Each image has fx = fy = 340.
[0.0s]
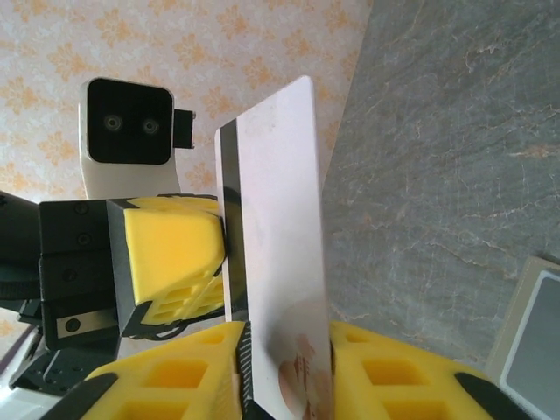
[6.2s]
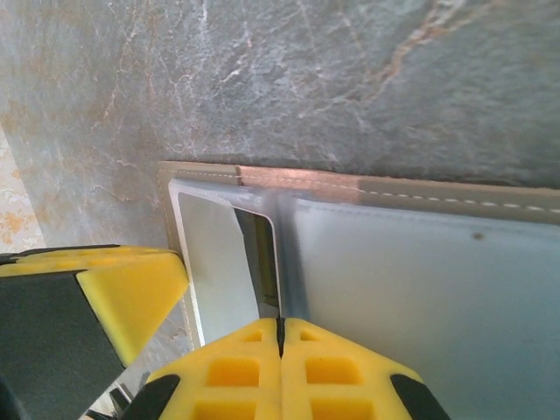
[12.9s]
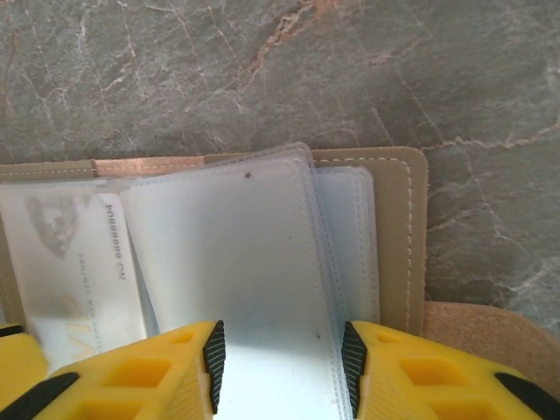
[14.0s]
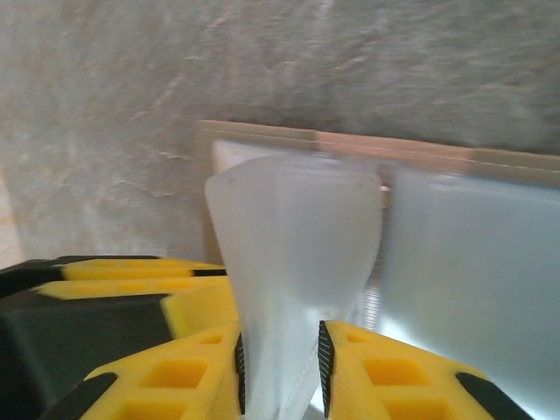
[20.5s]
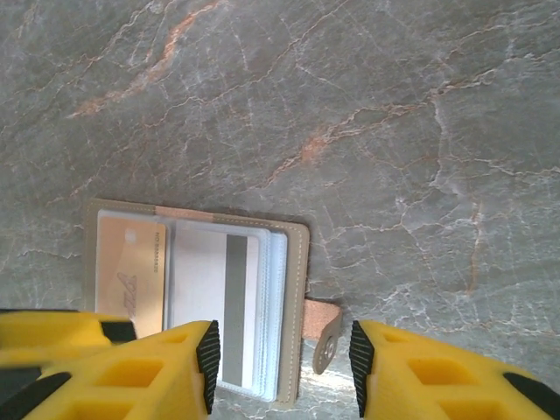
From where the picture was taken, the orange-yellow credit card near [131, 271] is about 21.7 cm away.
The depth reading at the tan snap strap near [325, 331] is 17.1 cm.
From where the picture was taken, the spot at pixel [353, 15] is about 17.0 cm away.
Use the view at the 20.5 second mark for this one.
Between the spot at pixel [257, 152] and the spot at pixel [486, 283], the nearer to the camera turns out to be the spot at pixel [486, 283].
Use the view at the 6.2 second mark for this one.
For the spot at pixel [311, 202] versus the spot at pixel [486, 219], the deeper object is the spot at pixel [311, 202].
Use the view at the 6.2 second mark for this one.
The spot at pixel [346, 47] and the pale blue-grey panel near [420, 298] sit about 5.6 cm from each other.
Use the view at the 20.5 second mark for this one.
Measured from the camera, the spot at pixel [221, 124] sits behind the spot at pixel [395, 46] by 3.6 cm.
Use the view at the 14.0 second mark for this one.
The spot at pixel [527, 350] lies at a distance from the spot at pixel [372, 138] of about 6.8 cm.
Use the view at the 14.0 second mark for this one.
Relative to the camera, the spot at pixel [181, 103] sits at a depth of 15.4 cm.
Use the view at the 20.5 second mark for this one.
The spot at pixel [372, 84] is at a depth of 16.8 cm.
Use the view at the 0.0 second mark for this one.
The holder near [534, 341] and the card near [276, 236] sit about 25.5 cm from each other.
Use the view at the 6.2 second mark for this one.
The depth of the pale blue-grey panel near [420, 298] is 7.5 cm.
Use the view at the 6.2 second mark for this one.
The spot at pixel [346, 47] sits 7.1 cm from the camera.
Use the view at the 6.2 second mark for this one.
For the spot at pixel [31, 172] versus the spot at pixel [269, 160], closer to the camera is the spot at pixel [269, 160].
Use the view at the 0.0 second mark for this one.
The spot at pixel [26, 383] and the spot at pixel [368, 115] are 50.8 cm apart.
